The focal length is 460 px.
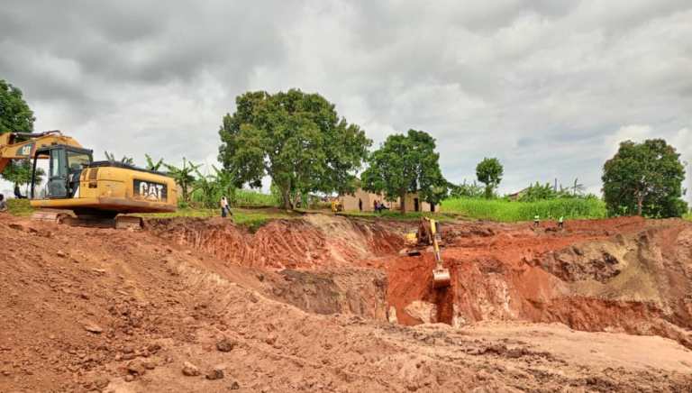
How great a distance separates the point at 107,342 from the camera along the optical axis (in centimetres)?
633

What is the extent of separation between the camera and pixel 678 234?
59.8 ft

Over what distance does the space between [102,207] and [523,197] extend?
4365 cm

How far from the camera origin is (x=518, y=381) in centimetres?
704

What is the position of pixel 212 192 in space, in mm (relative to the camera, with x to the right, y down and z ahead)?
(-8143, -247, 27875)

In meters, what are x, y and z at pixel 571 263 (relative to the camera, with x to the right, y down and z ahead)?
(8.72, 2.59, 17.70)

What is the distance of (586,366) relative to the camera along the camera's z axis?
8234 millimetres

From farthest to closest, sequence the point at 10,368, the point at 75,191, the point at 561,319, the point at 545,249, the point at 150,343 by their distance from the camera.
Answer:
the point at 545,249
the point at 561,319
the point at 75,191
the point at 150,343
the point at 10,368

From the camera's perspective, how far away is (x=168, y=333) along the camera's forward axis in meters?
7.19

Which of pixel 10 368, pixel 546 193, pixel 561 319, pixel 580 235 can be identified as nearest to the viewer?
pixel 10 368

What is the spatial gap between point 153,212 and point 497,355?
10.6 metres

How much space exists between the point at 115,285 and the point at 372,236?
61.6ft

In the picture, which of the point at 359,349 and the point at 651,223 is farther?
the point at 651,223

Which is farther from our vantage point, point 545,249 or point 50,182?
point 545,249

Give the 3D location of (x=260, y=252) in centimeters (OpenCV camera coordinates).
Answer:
(-354, 234, 1903)

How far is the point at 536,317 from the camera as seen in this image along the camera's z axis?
15.9 metres

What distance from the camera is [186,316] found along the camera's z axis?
8125 mm

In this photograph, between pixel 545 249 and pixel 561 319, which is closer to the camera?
pixel 561 319

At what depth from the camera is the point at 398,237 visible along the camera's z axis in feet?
88.9

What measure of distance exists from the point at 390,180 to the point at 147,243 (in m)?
24.2

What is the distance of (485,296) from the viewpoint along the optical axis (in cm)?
1625

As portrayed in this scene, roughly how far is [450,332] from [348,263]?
8760mm

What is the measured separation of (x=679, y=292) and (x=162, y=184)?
17.1m
